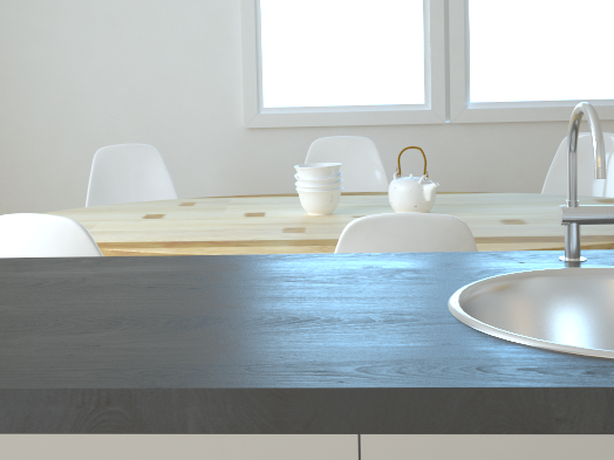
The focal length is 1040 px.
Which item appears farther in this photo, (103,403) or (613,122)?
(613,122)

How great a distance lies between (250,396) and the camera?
91cm

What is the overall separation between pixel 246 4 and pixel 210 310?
3.71 m

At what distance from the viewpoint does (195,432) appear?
92 centimetres

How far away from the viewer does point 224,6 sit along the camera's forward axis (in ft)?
15.6

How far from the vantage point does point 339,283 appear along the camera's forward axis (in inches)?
51.5

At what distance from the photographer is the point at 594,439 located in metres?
0.92

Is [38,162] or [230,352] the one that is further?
[38,162]

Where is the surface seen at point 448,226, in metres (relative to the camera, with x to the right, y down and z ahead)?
(0.29, -0.01, 2.19)

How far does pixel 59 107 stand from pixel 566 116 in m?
2.36

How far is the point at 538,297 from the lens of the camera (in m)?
1.34

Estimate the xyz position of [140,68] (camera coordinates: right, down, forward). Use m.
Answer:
(-0.79, -0.76, 4.81)

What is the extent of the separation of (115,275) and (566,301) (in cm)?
58

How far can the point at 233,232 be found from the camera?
119 inches

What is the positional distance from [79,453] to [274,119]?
3941mm

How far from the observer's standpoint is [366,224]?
2185 millimetres

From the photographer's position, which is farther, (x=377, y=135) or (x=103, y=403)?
(x=377, y=135)

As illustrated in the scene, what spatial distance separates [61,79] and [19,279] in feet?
11.9

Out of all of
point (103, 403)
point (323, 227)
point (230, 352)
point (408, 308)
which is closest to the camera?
point (103, 403)

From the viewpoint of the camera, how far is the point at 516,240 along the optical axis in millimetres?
2815

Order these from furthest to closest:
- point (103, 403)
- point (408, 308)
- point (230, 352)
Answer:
point (408, 308) > point (230, 352) > point (103, 403)

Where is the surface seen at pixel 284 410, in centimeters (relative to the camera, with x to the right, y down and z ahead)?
(-2, 15, 91)

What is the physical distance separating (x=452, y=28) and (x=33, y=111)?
2.01 metres
